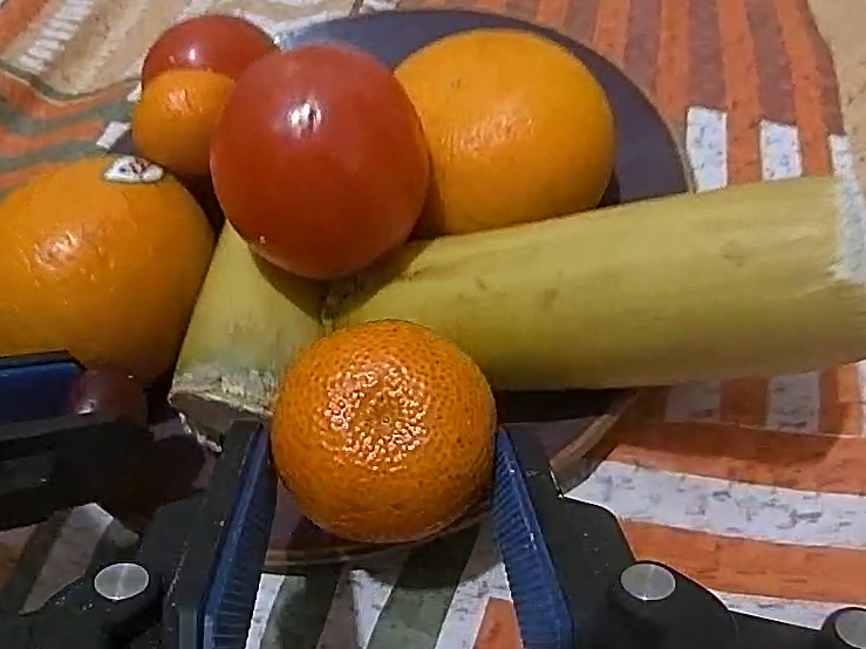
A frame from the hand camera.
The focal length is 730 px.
Question: If a spotlight crossed the photo starting at the left edge, would it light the dark fruit seen at 101,391 after or before lighting the centre?
Answer: Before.

Question: Suppose someone at the camera is told the dark fruit seen at 101,391 is leftward of the mandarin seen at 382,423. Were they told the truth?
Answer: Yes.

